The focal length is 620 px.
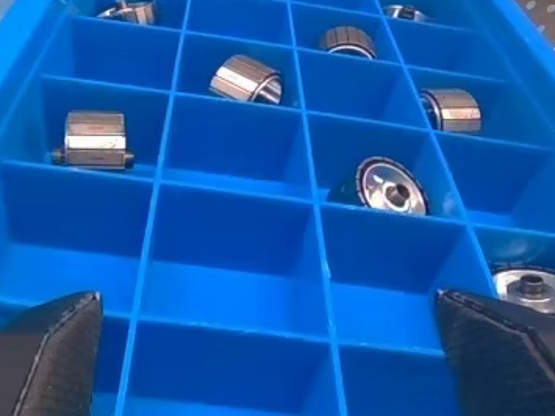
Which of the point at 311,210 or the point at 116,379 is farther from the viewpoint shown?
the point at 311,210

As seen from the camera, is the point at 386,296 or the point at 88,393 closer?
the point at 88,393

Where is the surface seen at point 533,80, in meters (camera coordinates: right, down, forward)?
(0.112, -0.056, 0.290)

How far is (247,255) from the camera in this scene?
0.213 m

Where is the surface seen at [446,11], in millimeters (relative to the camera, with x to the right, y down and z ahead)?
(99, -116, 388)

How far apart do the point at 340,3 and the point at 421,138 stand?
16.2 cm

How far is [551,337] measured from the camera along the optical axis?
0.261 feet

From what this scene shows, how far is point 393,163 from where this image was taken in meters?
0.241

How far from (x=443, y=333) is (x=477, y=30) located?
0.923 feet

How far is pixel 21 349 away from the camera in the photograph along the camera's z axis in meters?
0.072

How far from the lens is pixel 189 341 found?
15.4 cm

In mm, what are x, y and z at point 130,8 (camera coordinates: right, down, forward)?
(-74, -100, 309)

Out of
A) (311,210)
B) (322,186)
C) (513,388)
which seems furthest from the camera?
(322,186)

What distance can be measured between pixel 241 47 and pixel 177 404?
17.4 cm

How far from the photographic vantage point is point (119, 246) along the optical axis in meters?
0.209

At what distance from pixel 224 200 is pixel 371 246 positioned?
0.174 ft

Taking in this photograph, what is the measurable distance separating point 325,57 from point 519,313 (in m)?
0.222

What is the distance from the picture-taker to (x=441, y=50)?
35.0 cm

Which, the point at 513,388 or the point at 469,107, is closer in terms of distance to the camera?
the point at 513,388

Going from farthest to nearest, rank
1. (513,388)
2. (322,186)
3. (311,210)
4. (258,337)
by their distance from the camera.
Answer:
(322,186)
(311,210)
(258,337)
(513,388)

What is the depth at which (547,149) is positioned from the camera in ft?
0.856

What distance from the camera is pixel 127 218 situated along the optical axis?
202mm
